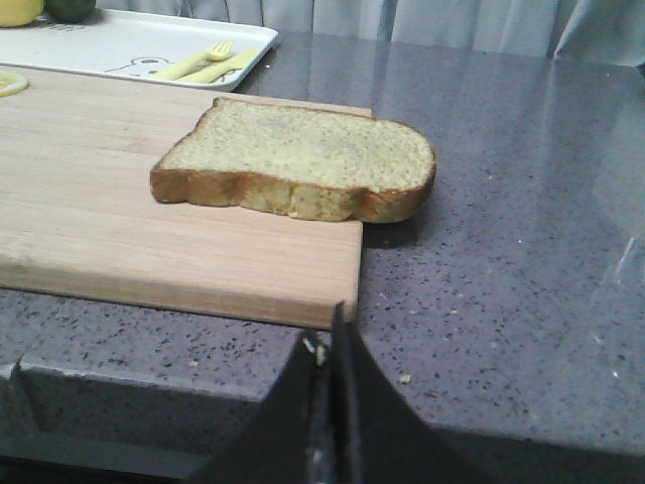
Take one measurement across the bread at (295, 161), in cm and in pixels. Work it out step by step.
Physical span ≈ 14.2 cm
Edge pixels: (172, 147), (434, 178)
Span in the image = √((434 − 172)² + (178 − 147)²) = 264 px
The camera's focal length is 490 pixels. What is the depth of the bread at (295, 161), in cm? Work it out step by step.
Depth = focal length × physical span / span in the image = 490 × 14.2 / 264 = 26.4 cm
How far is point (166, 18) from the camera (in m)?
0.660
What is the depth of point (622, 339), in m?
0.219
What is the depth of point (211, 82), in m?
0.468
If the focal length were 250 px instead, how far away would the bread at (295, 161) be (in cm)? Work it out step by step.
Depth = focal length × physical span / span in the image = 250 × 14.2 / 264 = 13.4 cm
